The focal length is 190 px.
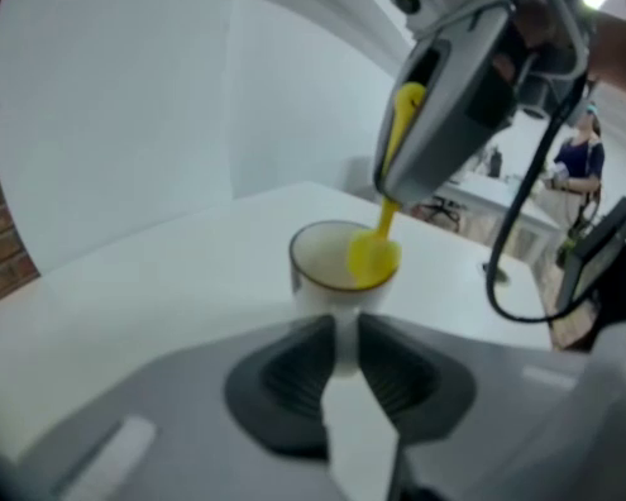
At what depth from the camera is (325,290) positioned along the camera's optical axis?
0.111 meters

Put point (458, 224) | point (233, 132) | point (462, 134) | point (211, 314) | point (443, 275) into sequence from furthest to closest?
1. point (458, 224)
2. point (233, 132)
3. point (443, 275)
4. point (211, 314)
5. point (462, 134)

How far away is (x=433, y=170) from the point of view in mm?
64

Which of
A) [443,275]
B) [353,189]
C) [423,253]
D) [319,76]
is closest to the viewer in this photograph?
[443,275]

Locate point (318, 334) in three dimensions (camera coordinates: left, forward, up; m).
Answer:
(-0.002, 0.097, -0.043)

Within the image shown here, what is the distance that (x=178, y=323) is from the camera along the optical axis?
6.92 inches

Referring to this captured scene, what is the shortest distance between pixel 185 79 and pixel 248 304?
14.25 inches

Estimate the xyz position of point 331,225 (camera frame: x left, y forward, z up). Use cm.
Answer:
(-1.5, 15.0, 2.0)

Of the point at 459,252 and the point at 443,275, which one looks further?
the point at 459,252

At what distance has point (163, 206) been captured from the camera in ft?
1.014

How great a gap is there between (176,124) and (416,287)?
0.448 meters

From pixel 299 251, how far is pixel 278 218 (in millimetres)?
224

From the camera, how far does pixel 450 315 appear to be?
0.601 feet

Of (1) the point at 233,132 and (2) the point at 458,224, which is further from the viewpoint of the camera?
(2) the point at 458,224

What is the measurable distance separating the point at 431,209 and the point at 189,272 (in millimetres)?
2553

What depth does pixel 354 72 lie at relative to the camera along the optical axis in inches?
25.01

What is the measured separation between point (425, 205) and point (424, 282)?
234.1 cm

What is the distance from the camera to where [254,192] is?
63.1cm

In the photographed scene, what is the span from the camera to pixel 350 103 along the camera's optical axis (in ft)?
2.385

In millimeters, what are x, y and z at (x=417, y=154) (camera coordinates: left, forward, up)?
(-40, 61, 37)

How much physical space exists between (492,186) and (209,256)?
55.49 inches

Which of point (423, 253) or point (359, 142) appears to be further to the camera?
point (359, 142)

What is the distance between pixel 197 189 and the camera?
0.339 metres
